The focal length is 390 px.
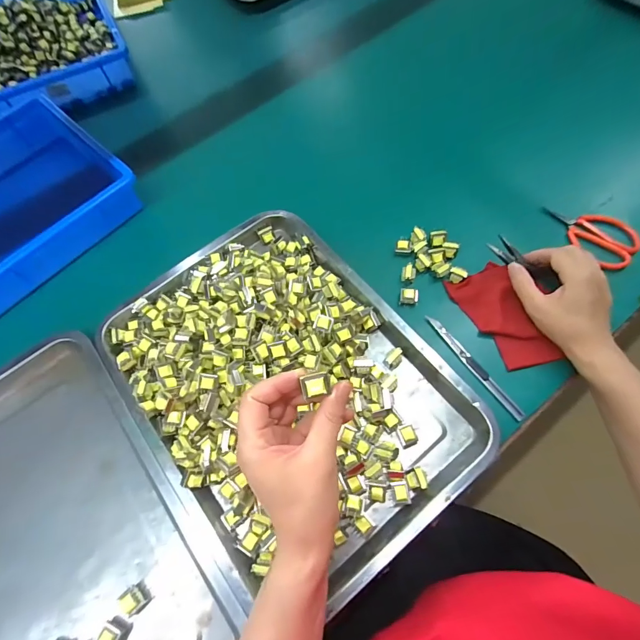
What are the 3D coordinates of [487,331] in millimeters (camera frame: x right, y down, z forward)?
(188, 13, 432)

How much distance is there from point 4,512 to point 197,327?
0.906 ft

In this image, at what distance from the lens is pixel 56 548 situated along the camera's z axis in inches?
15.09

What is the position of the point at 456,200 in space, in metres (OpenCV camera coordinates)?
(0.272, -0.238, 0.766)

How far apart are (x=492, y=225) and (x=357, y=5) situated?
50.7cm

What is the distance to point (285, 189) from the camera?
0.896 metres

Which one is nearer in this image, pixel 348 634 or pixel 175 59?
pixel 348 634

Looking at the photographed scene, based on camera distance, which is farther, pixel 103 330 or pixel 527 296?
pixel 103 330

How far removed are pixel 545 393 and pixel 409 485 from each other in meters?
0.172

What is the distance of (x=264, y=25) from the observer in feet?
2.525

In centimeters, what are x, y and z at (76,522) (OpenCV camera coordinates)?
(-24.8, 20.5, 39.1)

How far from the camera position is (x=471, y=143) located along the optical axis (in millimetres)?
720

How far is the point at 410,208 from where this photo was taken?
0.844 m

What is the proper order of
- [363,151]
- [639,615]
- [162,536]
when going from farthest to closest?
[363,151] > [162,536] > [639,615]

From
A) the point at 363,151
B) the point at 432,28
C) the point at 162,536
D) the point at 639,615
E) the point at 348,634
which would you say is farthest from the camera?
the point at 363,151

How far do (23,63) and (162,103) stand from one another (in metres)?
0.228

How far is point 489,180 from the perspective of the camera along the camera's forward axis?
0.706m

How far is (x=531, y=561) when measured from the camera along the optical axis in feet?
1.480

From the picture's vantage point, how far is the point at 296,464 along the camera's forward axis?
255 mm

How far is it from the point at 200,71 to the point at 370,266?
1.791 feet

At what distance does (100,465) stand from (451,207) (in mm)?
728

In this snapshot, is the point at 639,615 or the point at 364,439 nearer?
the point at 639,615

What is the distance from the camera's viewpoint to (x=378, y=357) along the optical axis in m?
0.431
